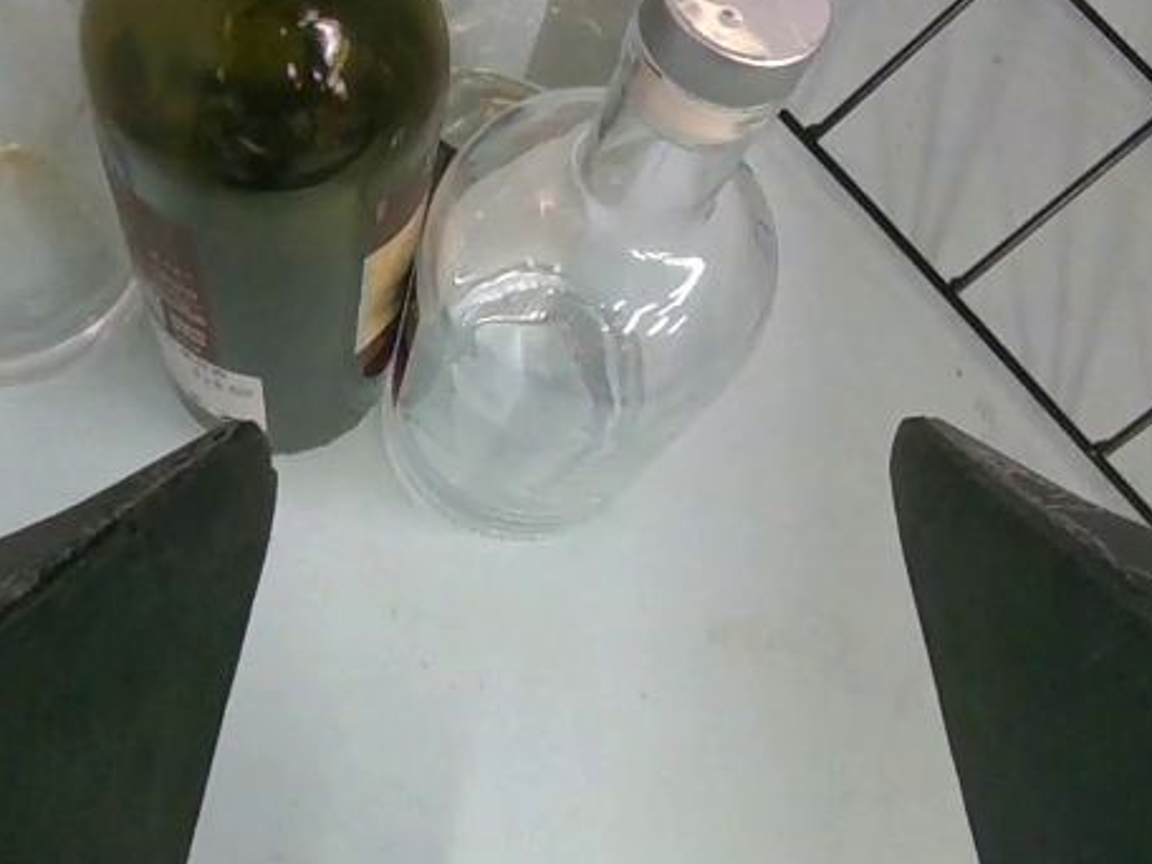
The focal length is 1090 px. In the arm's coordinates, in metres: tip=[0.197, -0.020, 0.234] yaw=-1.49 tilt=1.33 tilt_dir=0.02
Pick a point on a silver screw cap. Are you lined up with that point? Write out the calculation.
Silver screw cap: pixel (736, 8)
Spot straight below the gripper: (421, 660)
Gap right in the image ~ 0.028 m
Gap up in the image ~ 0.078 m
Image right, in the arm's axes = (cos(yaw), sin(yaw)) = (cos(-1.49), sin(-1.49)) = (0.081, -0.997)
Image up, in the arm's axes = (-sin(yaw), cos(yaw)) = (0.997, 0.081)
Move = gap right * image right + gap up * image up = 0.028 * (0.081, -0.997) + 0.078 * (0.997, 0.081) = (0.080, -0.022) m
Goal = tip + move = (0.197, -0.020) + (0.080, -0.022) = (0.277, -0.042) m
Length of the move = sqrt(0.080**2 + (-0.022)**2) = 0.083 m
Lined up (within 0.02 m)? 0.083 >= 0.02, so no
